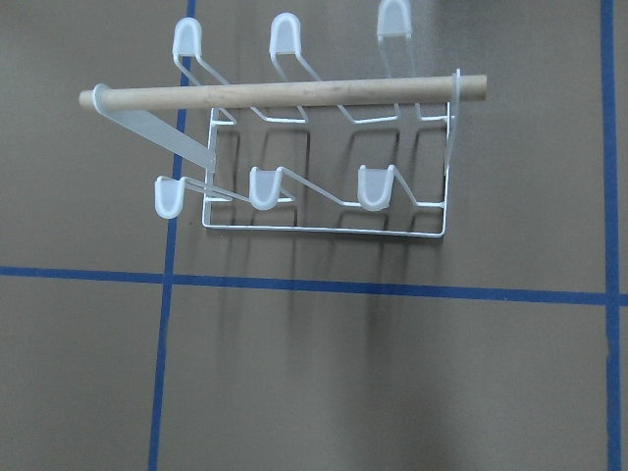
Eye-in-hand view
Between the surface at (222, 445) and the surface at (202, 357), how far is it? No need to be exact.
8 cm
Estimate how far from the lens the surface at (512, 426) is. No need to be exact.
37 cm
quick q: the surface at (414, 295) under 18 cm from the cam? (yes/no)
no
